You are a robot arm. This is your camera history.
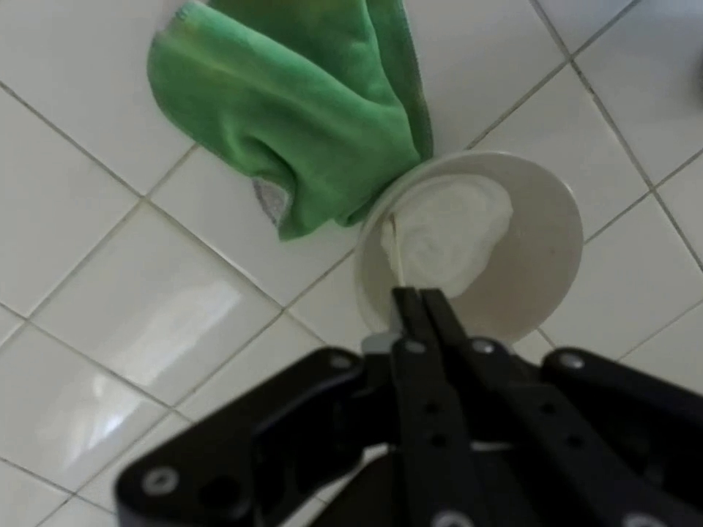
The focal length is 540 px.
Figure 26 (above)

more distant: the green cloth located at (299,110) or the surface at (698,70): surface at (698,70)
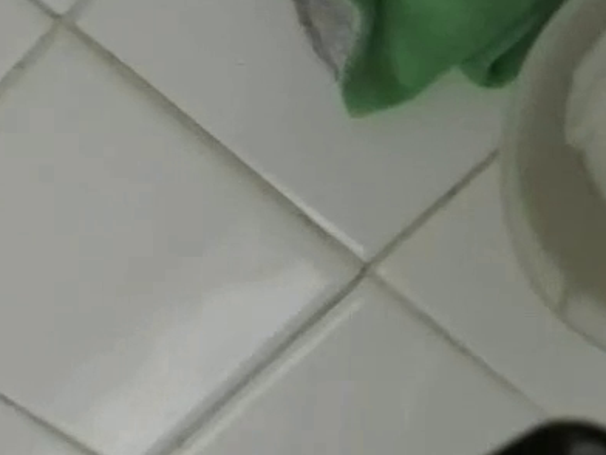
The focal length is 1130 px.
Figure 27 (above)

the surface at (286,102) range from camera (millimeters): 337
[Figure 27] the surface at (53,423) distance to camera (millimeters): 394
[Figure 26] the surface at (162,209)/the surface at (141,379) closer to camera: surface at (162,209)
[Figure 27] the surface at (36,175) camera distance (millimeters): 353
